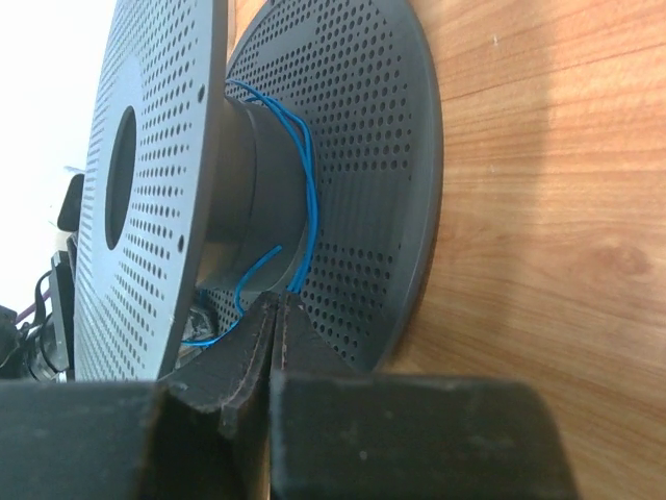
Q: What is the depth value of pixel (211, 371)?
A: 7.8 centimetres
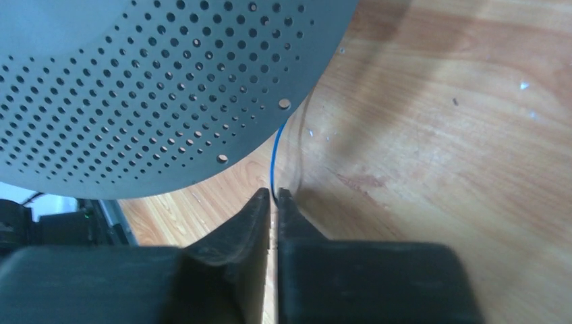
Q: What is the depth value of pixel (54, 78)?
A: 9.4 centimetres
